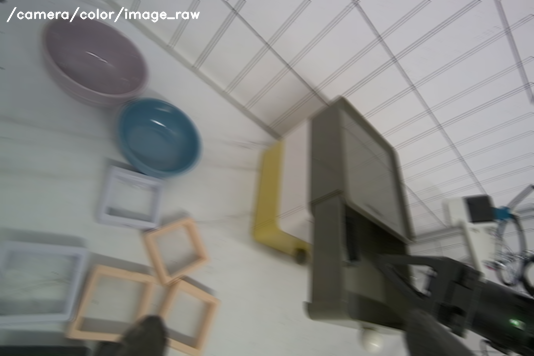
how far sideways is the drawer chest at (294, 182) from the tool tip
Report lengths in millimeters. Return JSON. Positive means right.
{"right_mm": 32}
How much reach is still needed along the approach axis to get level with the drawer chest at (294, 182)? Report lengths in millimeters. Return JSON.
{"value_mm": 326}
